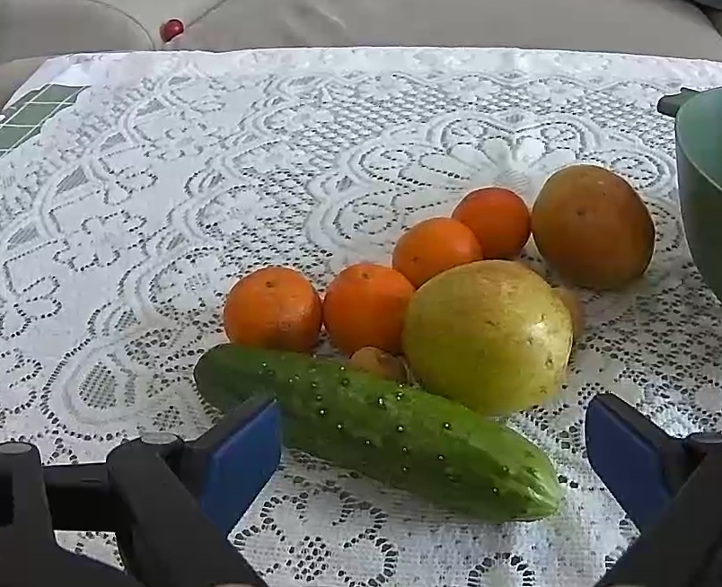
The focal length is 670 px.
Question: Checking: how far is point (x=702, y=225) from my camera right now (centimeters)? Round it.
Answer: About 28 centimeters.

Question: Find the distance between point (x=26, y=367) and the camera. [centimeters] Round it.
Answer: About 33 centimeters.

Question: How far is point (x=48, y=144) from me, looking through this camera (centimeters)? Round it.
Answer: About 56 centimeters.

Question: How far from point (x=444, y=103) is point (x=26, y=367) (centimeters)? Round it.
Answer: About 38 centimeters.

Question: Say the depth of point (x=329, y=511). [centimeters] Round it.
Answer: About 25 centimeters.

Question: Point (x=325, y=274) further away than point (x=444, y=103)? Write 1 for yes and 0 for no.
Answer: 0

